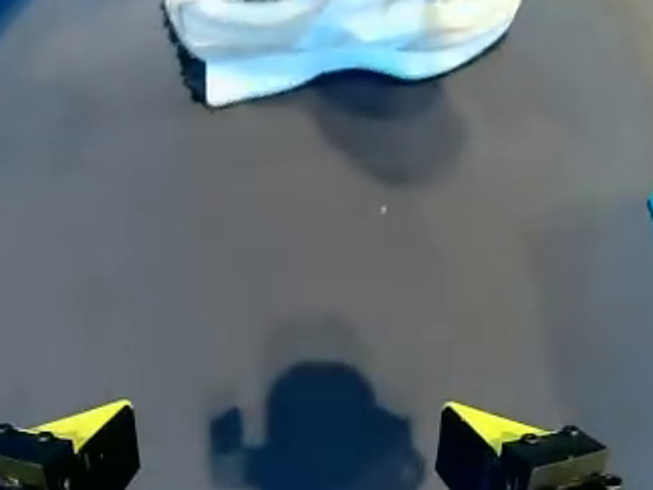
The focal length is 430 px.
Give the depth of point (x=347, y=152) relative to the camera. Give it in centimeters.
29.6 cm.
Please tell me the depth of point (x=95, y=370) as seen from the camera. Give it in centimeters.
25.5 cm.
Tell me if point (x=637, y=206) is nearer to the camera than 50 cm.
Yes.
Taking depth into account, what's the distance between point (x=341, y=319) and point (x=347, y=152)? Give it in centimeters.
11.7 cm.
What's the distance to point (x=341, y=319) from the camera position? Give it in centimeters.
26.8 cm.
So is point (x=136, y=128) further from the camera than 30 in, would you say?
No.
